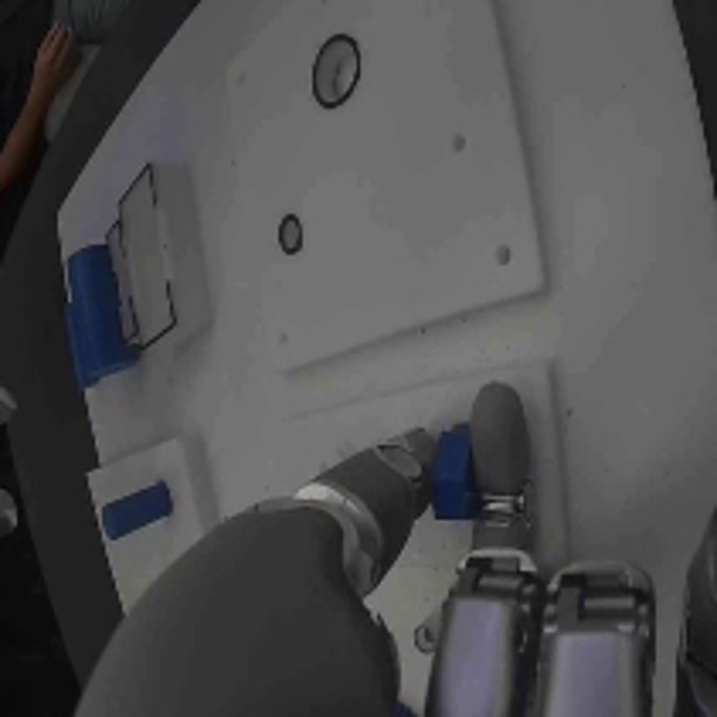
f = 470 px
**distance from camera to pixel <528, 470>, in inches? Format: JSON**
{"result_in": 4.9}

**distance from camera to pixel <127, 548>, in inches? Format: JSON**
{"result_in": 11.4}

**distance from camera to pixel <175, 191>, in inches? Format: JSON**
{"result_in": 8.7}

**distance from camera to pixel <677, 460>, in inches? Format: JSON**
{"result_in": 4.3}

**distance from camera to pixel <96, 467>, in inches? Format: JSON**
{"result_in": 13.6}

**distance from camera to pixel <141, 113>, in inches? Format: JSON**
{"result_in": 10.3}

